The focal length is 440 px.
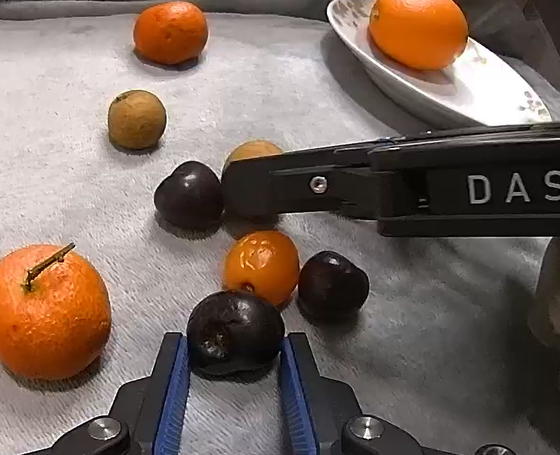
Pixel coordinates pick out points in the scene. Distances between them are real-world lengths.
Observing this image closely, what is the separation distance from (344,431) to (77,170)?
0.13 meters

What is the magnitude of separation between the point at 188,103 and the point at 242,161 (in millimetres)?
78

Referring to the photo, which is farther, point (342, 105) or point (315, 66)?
point (315, 66)

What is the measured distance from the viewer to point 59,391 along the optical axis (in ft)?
0.33

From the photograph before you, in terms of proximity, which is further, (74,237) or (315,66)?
(315,66)

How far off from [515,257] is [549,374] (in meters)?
0.06

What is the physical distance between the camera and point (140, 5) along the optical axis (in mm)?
262

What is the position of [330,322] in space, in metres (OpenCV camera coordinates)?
(0.017, 0.031, 0.141)

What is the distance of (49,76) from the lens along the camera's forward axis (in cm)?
18.8

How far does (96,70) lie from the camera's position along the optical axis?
0.657ft

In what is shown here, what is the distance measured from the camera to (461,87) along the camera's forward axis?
1.005 ft

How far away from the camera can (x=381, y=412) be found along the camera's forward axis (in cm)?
12.3

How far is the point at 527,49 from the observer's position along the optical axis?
1.502 feet

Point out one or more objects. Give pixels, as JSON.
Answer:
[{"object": "oval floral plate", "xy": [443, 91]}]

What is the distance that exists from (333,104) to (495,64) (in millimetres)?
185

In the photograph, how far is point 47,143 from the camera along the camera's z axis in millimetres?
159

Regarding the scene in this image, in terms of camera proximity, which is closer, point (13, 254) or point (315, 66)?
point (13, 254)

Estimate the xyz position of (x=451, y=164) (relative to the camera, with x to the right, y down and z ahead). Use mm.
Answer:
(32, -12, 77)
